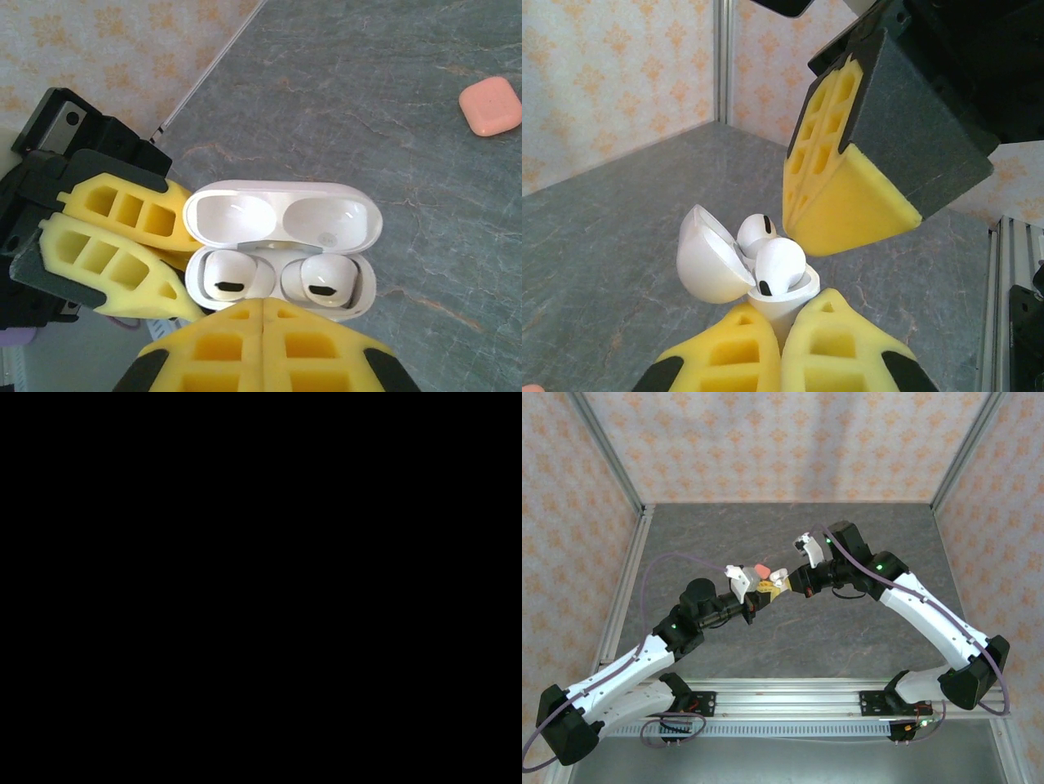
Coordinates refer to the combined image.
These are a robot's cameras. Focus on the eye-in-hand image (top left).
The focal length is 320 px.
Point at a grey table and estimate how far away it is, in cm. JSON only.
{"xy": [391, 65], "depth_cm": 40.9}
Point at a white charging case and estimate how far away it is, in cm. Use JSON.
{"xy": [281, 215], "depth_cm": 9.6}
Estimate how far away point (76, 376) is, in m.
0.563
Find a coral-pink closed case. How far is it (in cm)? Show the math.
Pixel: (490, 106)
Edge pixels: (479, 82), (503, 132)
Span in the image = sqrt((503 - 479)^2 + (132 - 82)^2) = 55 px
Actual span: about 5.8 cm
Depth = focal length * actual span / span in the image = 320 * 5.8 / 55 = 33.7 cm
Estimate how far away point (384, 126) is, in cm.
38.9
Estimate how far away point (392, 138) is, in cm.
37.8
